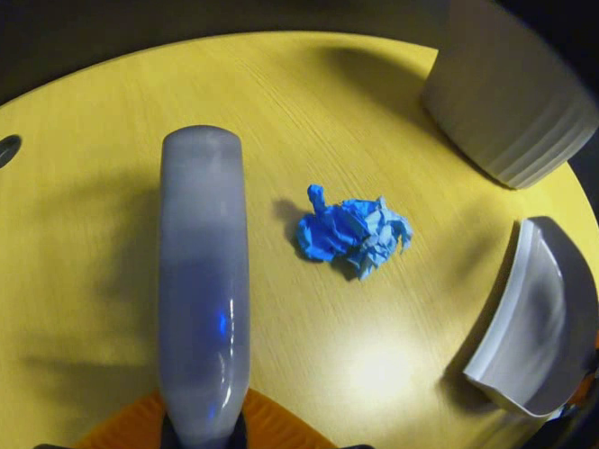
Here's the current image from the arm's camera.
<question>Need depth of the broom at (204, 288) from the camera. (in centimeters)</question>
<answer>9.2 cm</answer>
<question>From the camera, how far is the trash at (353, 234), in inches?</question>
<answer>7.1 in</answer>
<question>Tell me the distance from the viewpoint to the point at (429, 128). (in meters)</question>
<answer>0.295 m</answer>
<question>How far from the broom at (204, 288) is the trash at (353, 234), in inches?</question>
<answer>4.4 in</answer>
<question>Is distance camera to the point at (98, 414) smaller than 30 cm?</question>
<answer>yes</answer>
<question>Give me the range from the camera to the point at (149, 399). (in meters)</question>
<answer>0.089 m</answer>
